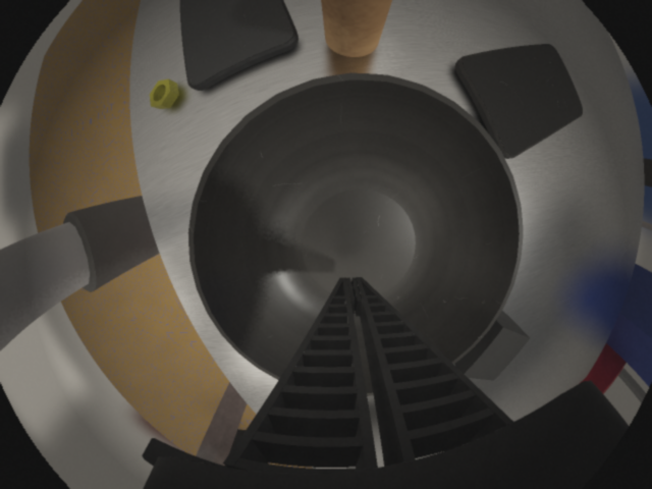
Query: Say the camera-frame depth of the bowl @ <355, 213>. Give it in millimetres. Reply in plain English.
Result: Seen from the camera, the bowl @ <355, 213> lies at a depth of 116 millimetres.
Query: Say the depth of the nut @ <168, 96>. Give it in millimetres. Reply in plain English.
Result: Seen from the camera, the nut @ <168, 96> lies at a depth of 93 millimetres.
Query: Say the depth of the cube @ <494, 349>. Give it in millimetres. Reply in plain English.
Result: Seen from the camera, the cube @ <494, 349> lies at a depth of 97 millimetres.
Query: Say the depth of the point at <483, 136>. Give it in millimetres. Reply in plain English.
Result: Seen from the camera, the point at <483, 136> lies at a depth of 63 millimetres.
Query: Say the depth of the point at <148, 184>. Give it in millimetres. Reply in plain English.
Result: Seen from the camera, the point at <148, 184> lies at a depth of 119 millimetres.
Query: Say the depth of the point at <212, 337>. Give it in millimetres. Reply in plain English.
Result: Seen from the camera, the point at <212, 337> lies at a depth of 154 millimetres.
